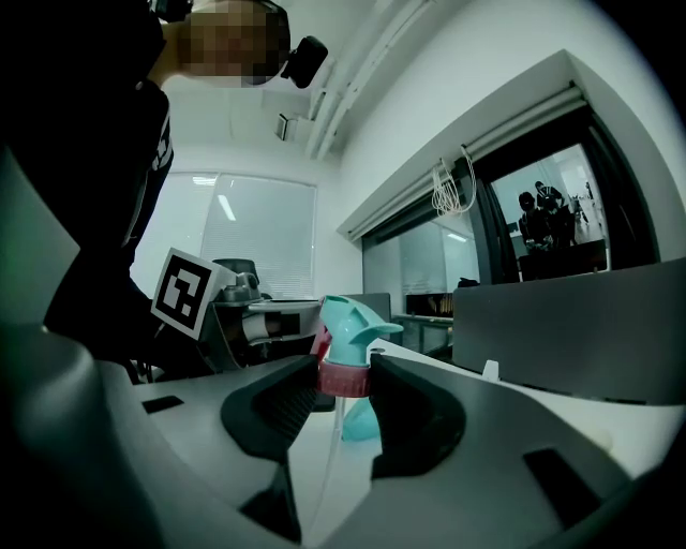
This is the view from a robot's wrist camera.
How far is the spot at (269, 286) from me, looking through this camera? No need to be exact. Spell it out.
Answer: one hundred fifty-eight centimetres
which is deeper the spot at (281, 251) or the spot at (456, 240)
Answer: the spot at (281, 251)
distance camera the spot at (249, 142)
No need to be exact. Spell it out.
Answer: one hundred fifty-one centimetres
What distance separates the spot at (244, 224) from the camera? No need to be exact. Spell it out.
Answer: one hundred fifty-one centimetres
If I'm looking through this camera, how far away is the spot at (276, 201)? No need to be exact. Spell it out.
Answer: one hundred sixty-four centimetres
